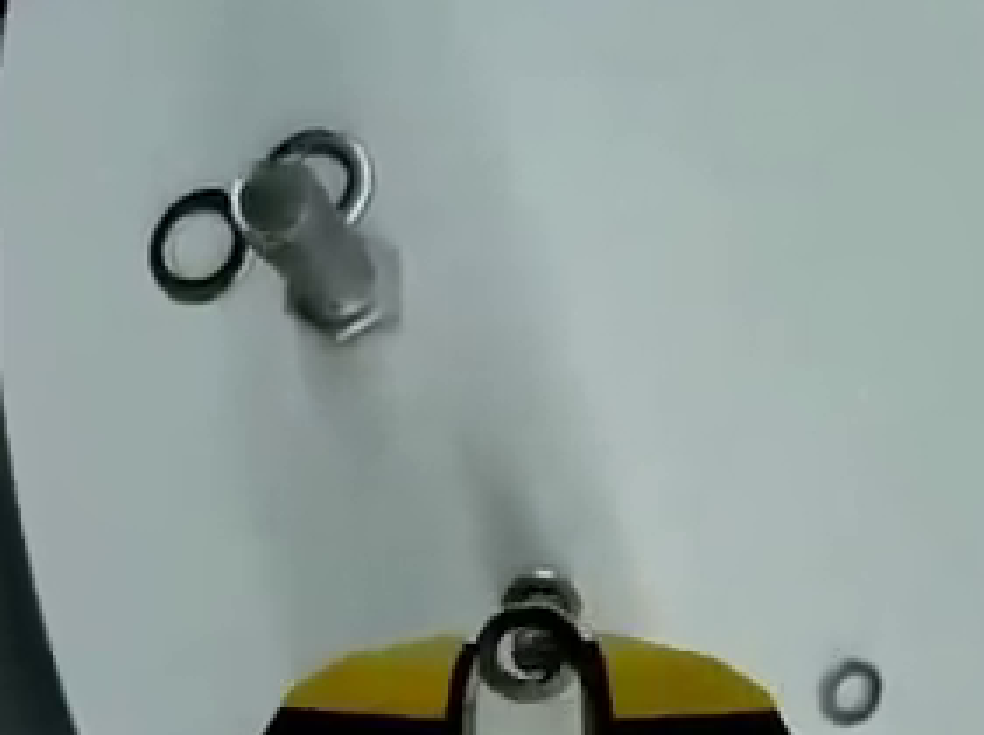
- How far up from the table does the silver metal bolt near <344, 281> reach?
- 2.7 inches.
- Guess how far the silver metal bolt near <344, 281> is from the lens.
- 6.9 inches.
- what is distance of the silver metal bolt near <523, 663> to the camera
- 4.6 inches.
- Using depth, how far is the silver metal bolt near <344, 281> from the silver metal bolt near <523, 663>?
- 3.8 inches.
